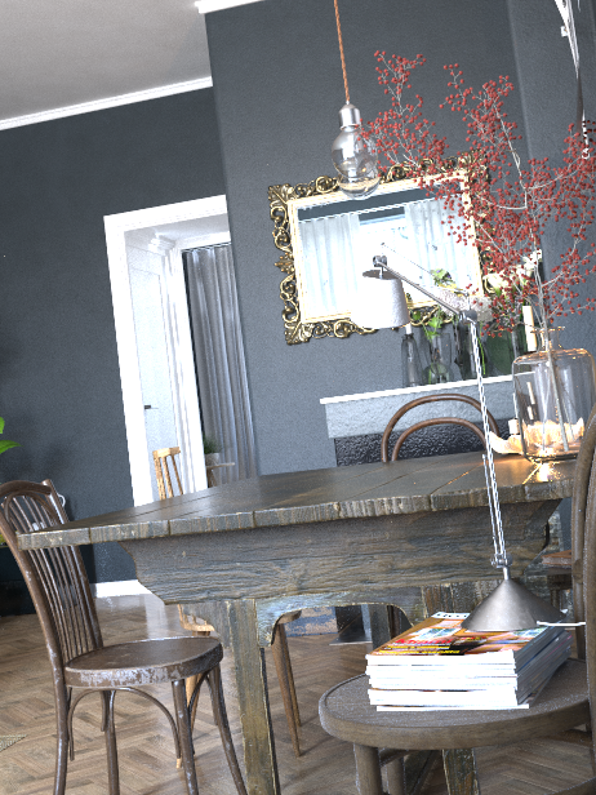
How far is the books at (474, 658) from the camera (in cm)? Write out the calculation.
Edges: (367, 659), (571, 637)
True size ≈ 31.1 cm
Size in pixels = √((571 − 367)² + (659 − 637)²) = 205 px
Focal length ≈ 1140 px
Distance from the camera = focal length × true size / size in pixels = 1140 × 31.1 / 205 = 172.9 cm
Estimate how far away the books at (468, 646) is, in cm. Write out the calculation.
Edges: (368, 662), (569, 633)
True size ≈ 30.8 cm
Size in pixels = √((569 − 368)² + (662 − 633)²) = 203 px
Distance from the camera = focal length × true size / size in pixels = 1140 × 30.8 / 203 = 173.0 cm
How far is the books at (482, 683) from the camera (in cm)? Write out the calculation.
Edges: (370, 687), (572, 639)
True size ≈ 31.6 cm
Size in pixels = √((572 − 370)² + (687 − 639)²) = 208 px
Distance from the camera = focal length × true size / size in pixels = 1140 × 31.6 / 208 = 173.2 cm
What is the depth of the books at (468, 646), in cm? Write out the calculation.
Edges: (368, 662), (568, 633)
True size ≈ 30.6 cm
Size in pixels = √((568 − 368)² + (662 − 633)²) = 202 px
Distance from the camera = focal length × true size / size in pixels = 1140 × 30.6 / 202 = 172.7 cm
